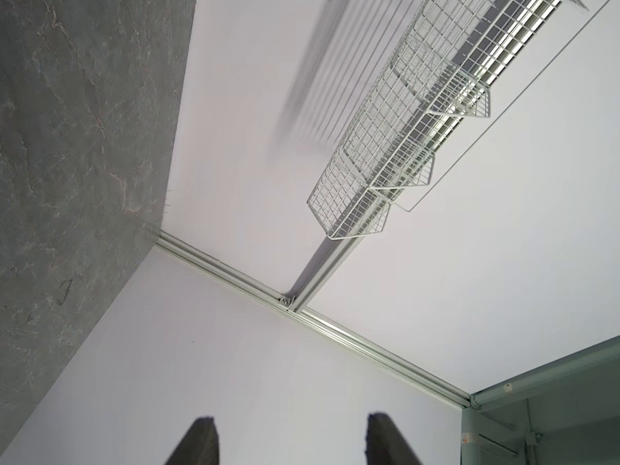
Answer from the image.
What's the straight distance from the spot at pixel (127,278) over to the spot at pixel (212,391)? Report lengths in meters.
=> It's about 0.300 meters.
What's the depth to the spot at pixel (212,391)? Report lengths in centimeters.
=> 76.0 centimeters, roughly.
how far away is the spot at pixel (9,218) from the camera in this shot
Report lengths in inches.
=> It's 11.8 inches away.
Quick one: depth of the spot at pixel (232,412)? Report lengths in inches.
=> The camera is 29.9 inches from the spot at pixel (232,412).
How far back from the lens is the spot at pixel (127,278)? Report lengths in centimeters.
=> Maybe 73.8 centimeters.
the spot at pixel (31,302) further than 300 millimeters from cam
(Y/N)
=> Y.
